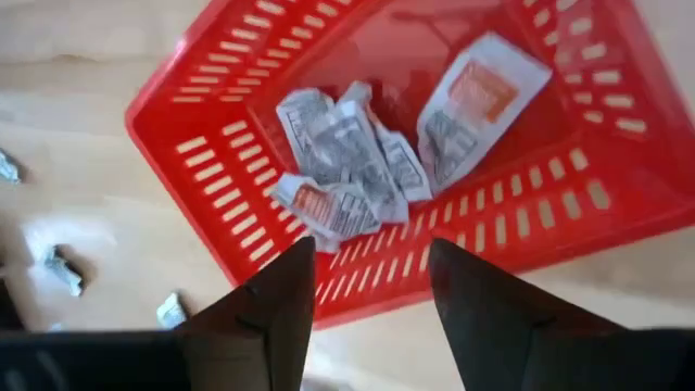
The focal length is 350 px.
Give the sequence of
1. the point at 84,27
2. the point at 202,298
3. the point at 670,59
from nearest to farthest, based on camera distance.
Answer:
the point at 670,59
the point at 84,27
the point at 202,298

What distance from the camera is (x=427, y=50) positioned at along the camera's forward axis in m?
0.140

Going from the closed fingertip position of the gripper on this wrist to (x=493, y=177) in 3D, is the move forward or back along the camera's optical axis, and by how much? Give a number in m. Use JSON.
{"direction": "forward", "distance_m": 0.037}

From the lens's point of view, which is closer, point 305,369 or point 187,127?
point 187,127

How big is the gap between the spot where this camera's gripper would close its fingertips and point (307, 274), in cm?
3.4

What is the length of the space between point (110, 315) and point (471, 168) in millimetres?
383

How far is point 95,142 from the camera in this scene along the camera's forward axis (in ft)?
0.854

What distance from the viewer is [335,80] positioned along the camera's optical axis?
0.162 m

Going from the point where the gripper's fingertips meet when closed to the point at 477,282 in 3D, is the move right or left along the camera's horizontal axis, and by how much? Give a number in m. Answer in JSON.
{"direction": "right", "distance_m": 0.019}

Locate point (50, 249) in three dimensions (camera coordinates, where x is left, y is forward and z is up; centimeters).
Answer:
(30.7, 36.1, -5.3)

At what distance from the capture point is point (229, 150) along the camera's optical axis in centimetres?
17.8

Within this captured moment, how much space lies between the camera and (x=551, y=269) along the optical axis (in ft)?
0.493

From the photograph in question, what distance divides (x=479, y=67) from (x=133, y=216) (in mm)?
267

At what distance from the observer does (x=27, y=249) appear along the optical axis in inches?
15.15

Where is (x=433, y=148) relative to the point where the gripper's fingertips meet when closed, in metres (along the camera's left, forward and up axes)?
(-0.026, 0.043, 0.040)

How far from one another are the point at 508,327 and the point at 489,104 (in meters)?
0.094

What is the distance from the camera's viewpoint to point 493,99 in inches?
5.31

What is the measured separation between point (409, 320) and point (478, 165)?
0.097m

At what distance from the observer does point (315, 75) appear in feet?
0.544

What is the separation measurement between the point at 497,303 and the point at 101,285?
1.267ft

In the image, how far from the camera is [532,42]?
0.124m

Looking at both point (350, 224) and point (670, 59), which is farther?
point (350, 224)

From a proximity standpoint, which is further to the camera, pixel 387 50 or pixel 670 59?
pixel 387 50

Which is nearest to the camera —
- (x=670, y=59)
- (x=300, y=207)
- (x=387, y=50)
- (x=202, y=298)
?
(x=670, y=59)

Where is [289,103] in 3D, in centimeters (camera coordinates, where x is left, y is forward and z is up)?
(2.8, 16.8, 4.5)

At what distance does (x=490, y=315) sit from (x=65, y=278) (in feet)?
1.427

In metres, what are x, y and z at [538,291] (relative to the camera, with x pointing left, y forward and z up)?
(-0.037, 0.068, -0.018)
